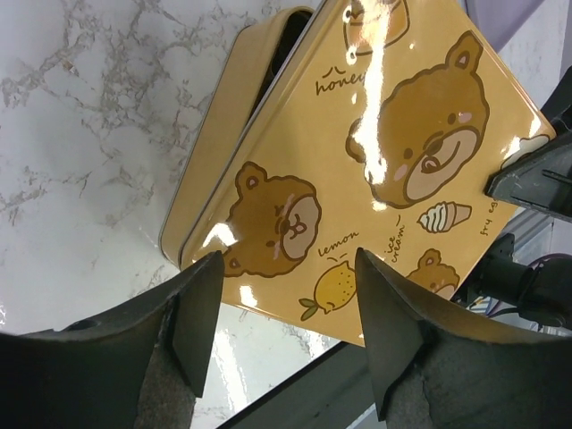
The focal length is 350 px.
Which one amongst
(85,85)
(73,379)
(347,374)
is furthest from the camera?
(347,374)

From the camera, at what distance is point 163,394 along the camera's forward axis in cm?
8.1

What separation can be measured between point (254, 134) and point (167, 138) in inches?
3.87

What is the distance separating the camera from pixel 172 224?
0.228 metres

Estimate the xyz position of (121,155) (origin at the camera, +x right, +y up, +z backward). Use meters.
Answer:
(-0.104, 0.037, -0.214)

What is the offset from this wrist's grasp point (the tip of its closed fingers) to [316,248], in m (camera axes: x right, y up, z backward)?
(0.016, 0.001, -0.040)

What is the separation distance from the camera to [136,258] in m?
0.232

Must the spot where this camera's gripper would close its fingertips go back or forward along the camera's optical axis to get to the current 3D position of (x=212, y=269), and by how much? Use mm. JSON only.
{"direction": "back", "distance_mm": 20}

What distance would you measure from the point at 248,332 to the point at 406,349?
24.1cm

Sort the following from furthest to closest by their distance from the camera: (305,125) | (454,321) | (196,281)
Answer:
(305,125) > (196,281) > (454,321)

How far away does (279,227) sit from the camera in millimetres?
176

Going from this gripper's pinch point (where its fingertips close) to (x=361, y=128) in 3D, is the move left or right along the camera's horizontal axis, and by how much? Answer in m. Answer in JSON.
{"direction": "right", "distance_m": 0.035}

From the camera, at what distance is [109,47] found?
0.198 meters

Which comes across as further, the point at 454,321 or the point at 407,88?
the point at 407,88

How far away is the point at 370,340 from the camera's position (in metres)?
0.118

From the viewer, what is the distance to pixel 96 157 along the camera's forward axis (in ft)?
0.675

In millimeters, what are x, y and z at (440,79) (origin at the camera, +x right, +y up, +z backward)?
(73, 67, -170)

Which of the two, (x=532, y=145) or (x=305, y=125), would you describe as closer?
(x=305, y=125)

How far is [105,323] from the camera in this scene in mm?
75

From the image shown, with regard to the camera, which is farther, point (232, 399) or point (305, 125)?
point (232, 399)

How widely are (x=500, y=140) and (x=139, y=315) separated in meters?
0.208

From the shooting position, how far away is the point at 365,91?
16.0cm

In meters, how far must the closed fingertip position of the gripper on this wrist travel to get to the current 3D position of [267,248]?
0.031

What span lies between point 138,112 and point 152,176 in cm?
4.1

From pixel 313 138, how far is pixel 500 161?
0.411 ft

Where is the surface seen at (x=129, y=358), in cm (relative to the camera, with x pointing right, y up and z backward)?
(-3.0, -2.6, -6.4)

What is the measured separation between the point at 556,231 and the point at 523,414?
0.861 meters
